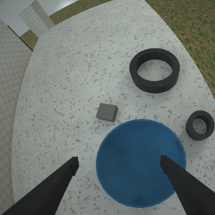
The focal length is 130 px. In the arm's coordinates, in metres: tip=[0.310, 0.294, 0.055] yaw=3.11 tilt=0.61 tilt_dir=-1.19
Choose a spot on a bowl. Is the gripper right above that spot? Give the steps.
Bowl: at (138, 162)
Spot straight below the gripper: (129, 162)
Offset right in the image ≈ 0.014 m
Offset up in the image ≈ -0.002 m
Image right, in the arm's axes = (cos(yaw), sin(yaw)) = (cos(3.11), sin(3.11)) = (-1.000, 0.032)
Image up, in the arm's axes = (-sin(yaw), cos(yaw)) = (-0.032, -1.000)
Move = offset right * image right + offset up * image up = 0.014 * (-1.000, 0.032) + (-0.002) * (-0.032, -1.000) = (-0.014, 0.002) m
Target = tip + move = (0.310, 0.294) + (-0.014, 0.002) = (0.296, 0.296) m
Distance to move = sqrt((-0.014)^2 + 0.002^2) = 0.014 m
Lined up (within 0.02 m)? 0.014 < 0.02, so yes
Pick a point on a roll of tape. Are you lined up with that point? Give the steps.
Roll of tape: at (157, 84)
Spot straight below the gripper: (129, 162)
Offset right in the image ≈ 0.061 m
Offset up in the image ≈ 0.127 m
Image right, in the arm's axes = (cos(yaw), sin(yaw)) = (cos(3.11), sin(3.11)) = (-1.000, 0.032)
Image up, in the arm's axes = (-sin(yaw), cos(yaw)) = (-0.032, -1.000)
Move = offset right * image right + offset up * image up = 0.061 * (-1.000, 0.032) + 0.127 * (-0.032, -1.000) = (-0.065, -0.125) m
Target = tip + move = (0.310, 0.294) + (-0.065, -0.125) = (0.245, 0.169) m
Distance to move = sqrt((-0.065)^2 + (-0.125)^2) = 0.141 m
Lined up (within 0.02 m)? 0.141 >= 0.02, so no
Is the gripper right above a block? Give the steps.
Block: at (107, 112)
Spot straight below the gripper: (129, 162)
Offset right in the image ≈ -0.036 m
Offset up in the image ≈ 0.090 m
Image right, in the arm's axes = (cos(yaw), sin(yaw)) = (cos(3.11), sin(3.11)) = (-1.000, 0.032)
Image up, in the arm's axes = (-sin(yaw), cos(yaw)) = (-0.032, -1.000)
Move = offset right * image right + offset up * image up = -0.036 * (-1.000, 0.032) + 0.090 * (-0.032, -1.000) = (0.033, -0.091) m
Target = tip + move = (0.310, 0.294) + (0.033, -0.091) = (0.343, 0.203) m
Distance to move = sqrt(0.033^2 + (-0.091)^2) = 0.097 m
Lined up (within 0.02 m)? 0.097 >= 0.02, so no
